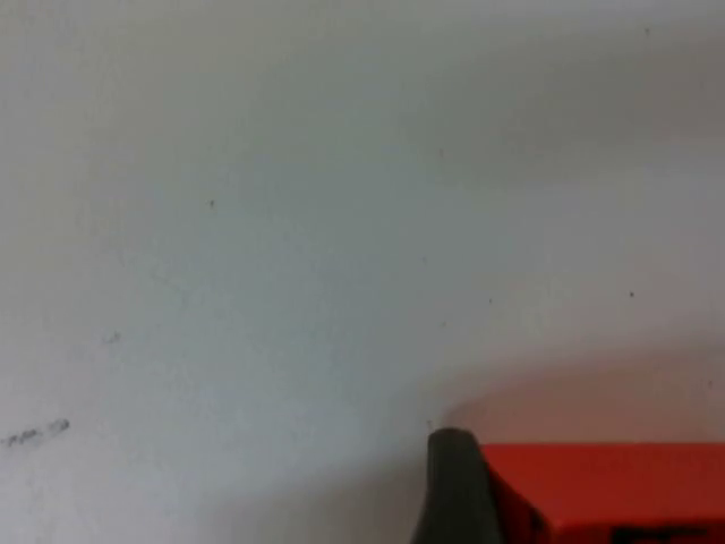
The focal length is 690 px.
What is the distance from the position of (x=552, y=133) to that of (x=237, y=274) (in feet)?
0.211

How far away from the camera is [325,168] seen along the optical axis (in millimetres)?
126

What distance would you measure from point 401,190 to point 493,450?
1.94 inches

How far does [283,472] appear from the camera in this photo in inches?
4.84

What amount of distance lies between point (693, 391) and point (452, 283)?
0.165ft

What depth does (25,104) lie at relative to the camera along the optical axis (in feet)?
0.396

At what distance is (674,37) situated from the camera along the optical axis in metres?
0.134

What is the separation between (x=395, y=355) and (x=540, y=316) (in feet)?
0.092

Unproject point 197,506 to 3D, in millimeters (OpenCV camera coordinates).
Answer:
(-29, 37, 121)

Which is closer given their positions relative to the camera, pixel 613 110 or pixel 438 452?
pixel 438 452

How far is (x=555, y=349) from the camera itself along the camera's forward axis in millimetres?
129

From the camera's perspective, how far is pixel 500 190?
0.129 m

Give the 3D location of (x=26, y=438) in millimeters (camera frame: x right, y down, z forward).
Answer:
(-57, 25, 119)

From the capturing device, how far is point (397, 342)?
12.6cm

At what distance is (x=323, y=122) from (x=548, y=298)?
0.173 ft

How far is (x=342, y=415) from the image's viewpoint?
12.4 cm

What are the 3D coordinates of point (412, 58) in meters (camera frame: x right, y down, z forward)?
(0.009, -0.043, 0.128)

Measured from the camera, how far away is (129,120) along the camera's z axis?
122 mm

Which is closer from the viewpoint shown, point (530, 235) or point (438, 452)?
point (438, 452)

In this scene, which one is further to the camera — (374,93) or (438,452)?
(374,93)

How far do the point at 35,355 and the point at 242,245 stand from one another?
40 mm
